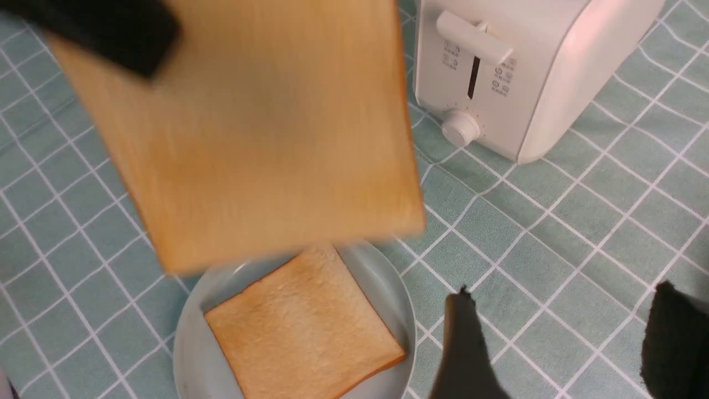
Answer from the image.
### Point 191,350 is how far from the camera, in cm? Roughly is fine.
about 40 cm

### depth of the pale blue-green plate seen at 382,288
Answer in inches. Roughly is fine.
about 16 in

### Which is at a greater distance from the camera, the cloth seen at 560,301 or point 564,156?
point 564,156

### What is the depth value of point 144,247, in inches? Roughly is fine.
about 18 in

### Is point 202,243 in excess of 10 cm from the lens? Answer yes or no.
yes

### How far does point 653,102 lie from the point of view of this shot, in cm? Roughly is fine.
about 48 cm

